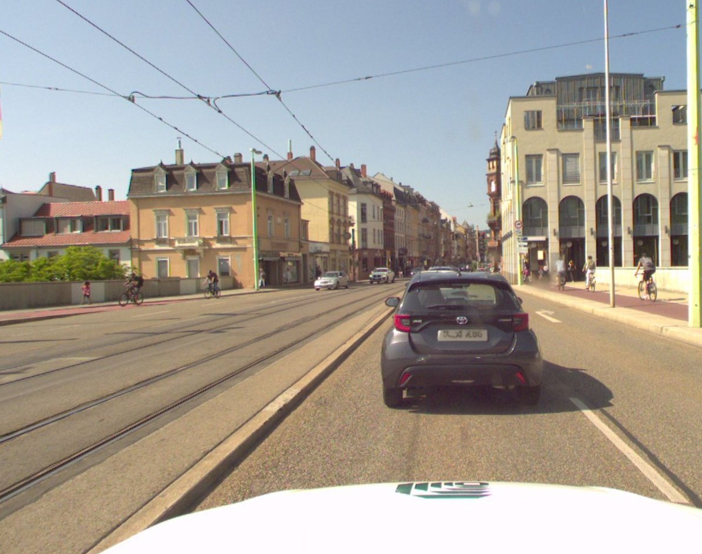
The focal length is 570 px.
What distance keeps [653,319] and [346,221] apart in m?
62.2

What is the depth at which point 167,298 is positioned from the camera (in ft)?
121

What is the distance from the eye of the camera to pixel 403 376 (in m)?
6.00

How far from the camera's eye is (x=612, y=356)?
9.11 m

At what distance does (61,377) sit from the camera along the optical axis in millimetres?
8940

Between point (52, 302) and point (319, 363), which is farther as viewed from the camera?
point (52, 302)

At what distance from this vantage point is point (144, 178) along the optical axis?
52292mm

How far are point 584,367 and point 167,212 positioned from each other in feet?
156

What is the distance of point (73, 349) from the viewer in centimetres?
1216

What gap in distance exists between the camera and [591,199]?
4208 centimetres

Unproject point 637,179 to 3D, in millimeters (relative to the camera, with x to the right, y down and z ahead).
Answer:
(22338, -7468, 41464)

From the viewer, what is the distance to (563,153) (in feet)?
140

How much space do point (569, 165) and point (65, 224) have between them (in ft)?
144

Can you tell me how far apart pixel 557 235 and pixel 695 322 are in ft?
108

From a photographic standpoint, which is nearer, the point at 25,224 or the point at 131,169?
the point at 131,169

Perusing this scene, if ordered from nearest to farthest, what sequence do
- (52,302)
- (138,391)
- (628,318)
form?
(138,391) → (628,318) → (52,302)

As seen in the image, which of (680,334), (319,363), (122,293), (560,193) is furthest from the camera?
(560,193)

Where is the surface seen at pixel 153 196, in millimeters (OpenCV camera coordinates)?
(-16231, -6809, 51413)

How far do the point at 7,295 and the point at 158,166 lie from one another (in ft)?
83.9

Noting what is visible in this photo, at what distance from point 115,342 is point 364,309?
937 cm

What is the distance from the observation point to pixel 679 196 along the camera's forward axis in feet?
135

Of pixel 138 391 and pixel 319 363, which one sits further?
pixel 319 363

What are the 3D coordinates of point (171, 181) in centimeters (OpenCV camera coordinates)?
(-1486, -811, 5142)
